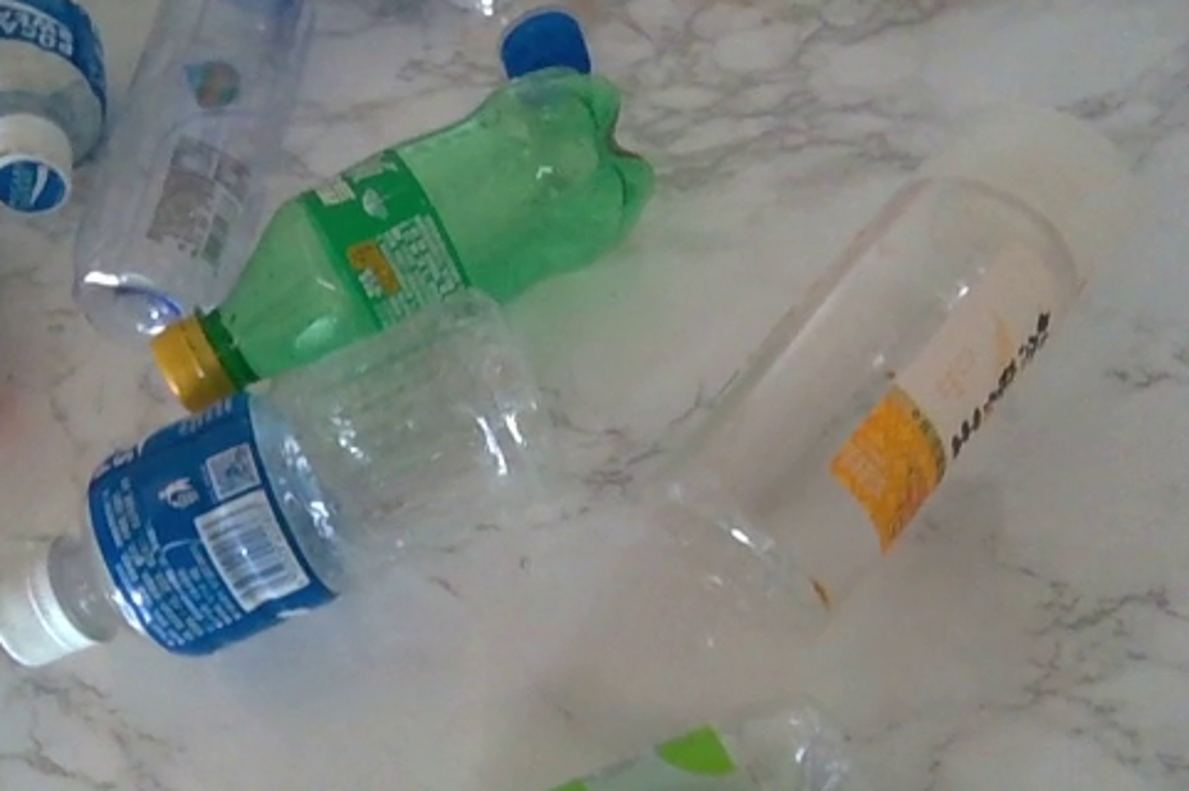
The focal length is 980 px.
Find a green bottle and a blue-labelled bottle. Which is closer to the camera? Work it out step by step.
Green bottle: at (503, 201), depth ≈ 28.3 cm
Blue-labelled bottle: at (16, 60), depth ≈ 35.2 cm
Depths: 28.3 < 35.2
Answer: green bottle
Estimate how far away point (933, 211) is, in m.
0.254
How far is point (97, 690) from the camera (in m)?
0.294
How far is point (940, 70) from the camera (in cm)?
34.3
